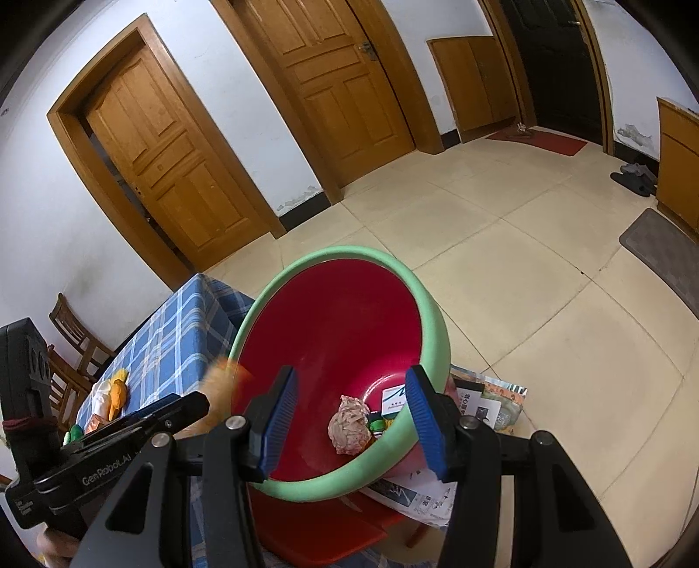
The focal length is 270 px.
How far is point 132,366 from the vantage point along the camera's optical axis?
1.101 feet

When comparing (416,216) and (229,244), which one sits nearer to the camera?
(416,216)

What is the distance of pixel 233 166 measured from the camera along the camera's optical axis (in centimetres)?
137.6

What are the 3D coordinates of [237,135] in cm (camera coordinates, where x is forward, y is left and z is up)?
(126.8, 67.4, 100.3)

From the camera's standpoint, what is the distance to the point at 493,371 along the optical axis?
0.64 meters

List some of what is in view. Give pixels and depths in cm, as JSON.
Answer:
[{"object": "crumpled pinkish paper ball", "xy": [348, 427], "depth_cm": 36.0}, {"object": "white box", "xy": [393, 398], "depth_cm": 39.6}, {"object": "basin", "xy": [437, 332], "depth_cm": 17.8}]

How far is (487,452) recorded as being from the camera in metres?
0.06

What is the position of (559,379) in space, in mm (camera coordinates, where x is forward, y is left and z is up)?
(524, -546, -196)

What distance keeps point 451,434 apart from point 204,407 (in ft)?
0.53

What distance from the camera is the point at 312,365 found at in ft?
1.25

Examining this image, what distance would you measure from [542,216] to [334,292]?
109.8 centimetres

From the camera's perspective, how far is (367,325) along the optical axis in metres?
0.37

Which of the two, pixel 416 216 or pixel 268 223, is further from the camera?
pixel 268 223

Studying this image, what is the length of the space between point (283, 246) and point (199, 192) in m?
0.80

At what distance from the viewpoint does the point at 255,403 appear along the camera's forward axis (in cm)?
8.9

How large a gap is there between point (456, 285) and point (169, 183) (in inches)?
77.65

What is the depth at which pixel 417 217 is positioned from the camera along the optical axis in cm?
125.3
